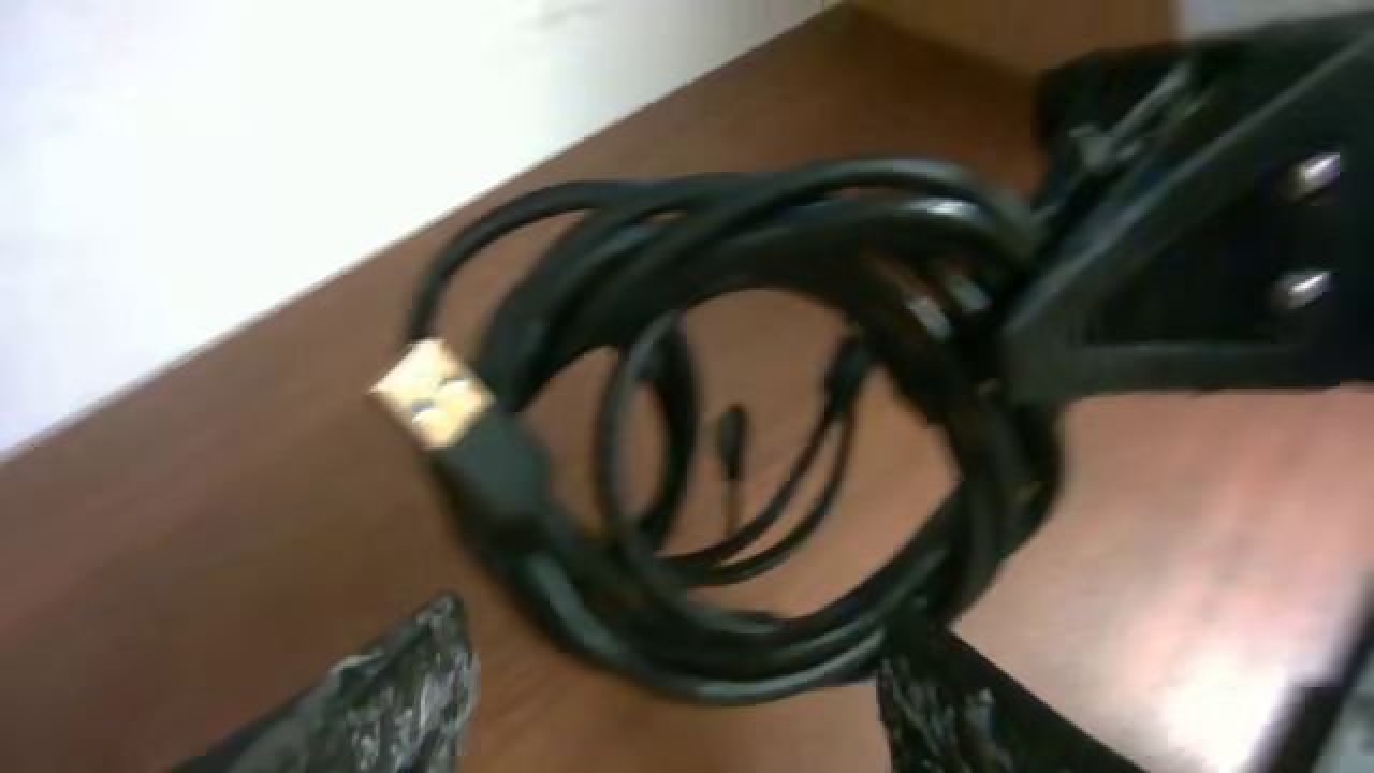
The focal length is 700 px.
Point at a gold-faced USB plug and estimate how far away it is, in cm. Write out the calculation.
Position in the image: (441, 391)
Edge pixels: (397, 365), (532, 515)
Span in pixels = sqrt((532 - 397)^2 + (515 - 365)^2) = 202 px
Physical span ≈ 3.0 cm
Distance = focal length * physical span / span in pixels = 700 * 3.0 / 202 = 10.4 cm
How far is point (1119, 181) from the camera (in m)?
0.126
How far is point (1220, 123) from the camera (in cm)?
12.0
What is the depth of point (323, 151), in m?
0.560
